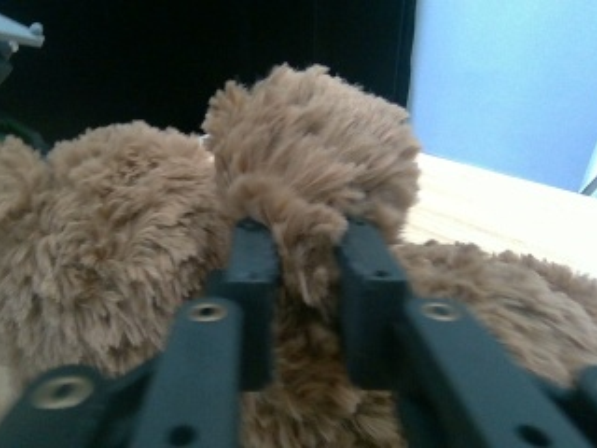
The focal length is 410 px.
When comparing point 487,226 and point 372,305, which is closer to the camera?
point 372,305

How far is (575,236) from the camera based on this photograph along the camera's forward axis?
1.215 ft

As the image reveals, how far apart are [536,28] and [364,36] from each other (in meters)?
0.568

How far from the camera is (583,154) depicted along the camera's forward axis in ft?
4.972

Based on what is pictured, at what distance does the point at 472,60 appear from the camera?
156.0cm

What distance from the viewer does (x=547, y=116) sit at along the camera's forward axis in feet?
4.982

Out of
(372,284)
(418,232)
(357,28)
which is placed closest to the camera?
(372,284)

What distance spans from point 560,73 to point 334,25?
0.784m

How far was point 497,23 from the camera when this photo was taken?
4.836 feet

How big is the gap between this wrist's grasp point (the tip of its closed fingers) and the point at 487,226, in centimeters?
31.9

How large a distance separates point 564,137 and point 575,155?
7.9cm

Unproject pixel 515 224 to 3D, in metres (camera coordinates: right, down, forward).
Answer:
(0.197, 0.001, 0.386)

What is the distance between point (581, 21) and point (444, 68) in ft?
1.373

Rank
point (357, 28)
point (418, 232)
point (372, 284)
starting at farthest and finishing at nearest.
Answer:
point (357, 28), point (418, 232), point (372, 284)

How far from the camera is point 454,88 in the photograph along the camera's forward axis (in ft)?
5.336

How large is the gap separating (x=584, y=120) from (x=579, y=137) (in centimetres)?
5.9

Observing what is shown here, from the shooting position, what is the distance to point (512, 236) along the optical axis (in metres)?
0.370

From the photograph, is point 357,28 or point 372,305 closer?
point 372,305

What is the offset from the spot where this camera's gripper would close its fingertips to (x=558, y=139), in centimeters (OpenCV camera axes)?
(92.9, -31.1, 141.7)

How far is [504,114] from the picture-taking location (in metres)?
1.579

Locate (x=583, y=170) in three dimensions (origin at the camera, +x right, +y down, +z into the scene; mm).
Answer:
(1016, -191, 1539)

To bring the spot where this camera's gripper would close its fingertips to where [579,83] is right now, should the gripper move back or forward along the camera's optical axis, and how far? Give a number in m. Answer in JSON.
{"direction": "forward", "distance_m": 1.323}

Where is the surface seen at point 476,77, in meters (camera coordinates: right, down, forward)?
(0.663, -0.550, 1.575)

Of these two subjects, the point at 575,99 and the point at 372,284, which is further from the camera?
the point at 575,99

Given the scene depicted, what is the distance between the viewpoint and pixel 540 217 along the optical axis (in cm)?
39.7

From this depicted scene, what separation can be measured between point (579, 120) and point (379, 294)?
1.731 metres
